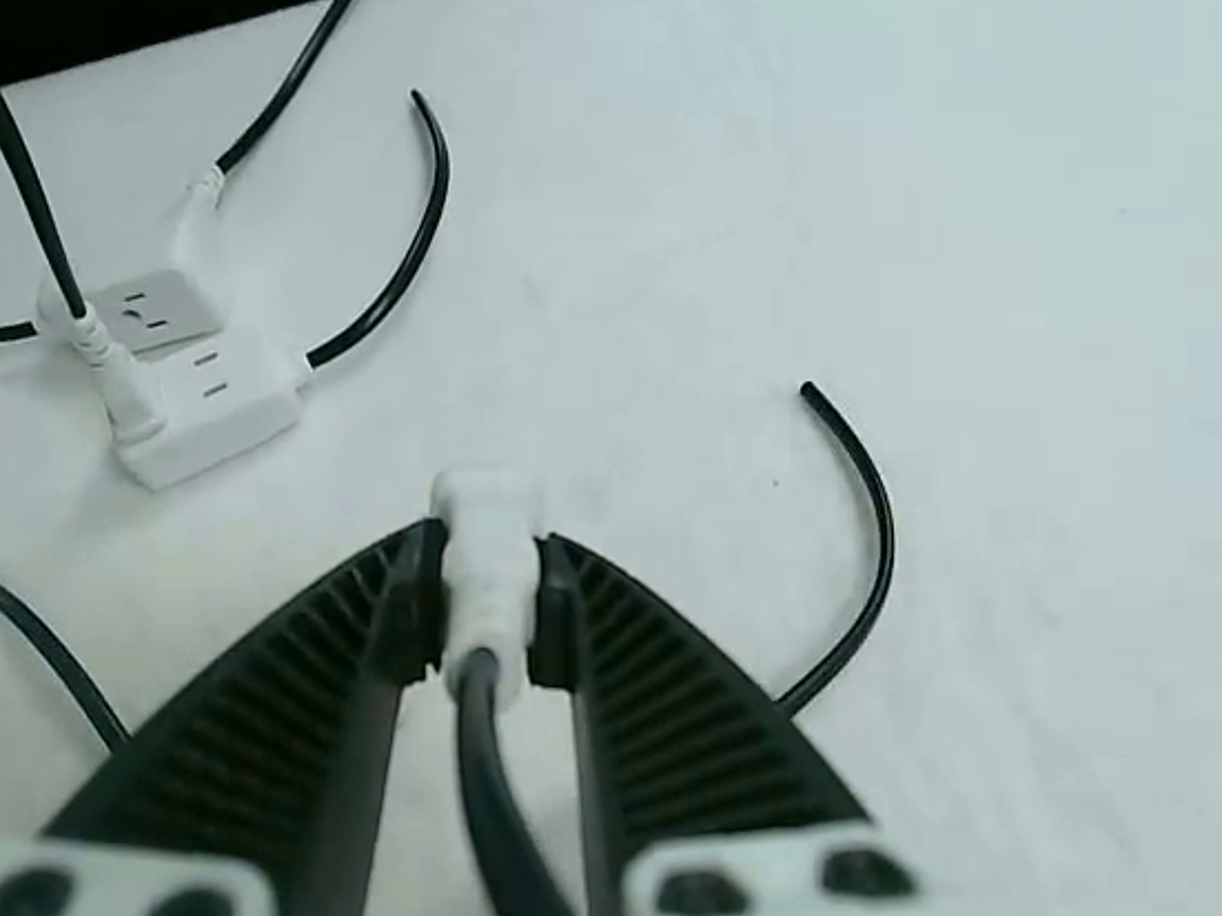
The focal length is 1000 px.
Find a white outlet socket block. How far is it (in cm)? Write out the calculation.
Position in the image: (229, 389)
Edges: (184, 347), (234, 456)
Apparent size = √((234 - 184)² + (456 - 347)²) = 120 px
Actual size ≈ 3.4 cm
Distance from the camera = focal length · actual size / apparent size = 1000 · 3.4 / 120 = 28.3 cm
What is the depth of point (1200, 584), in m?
0.21
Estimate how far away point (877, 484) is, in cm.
23.6
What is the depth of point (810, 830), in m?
0.08
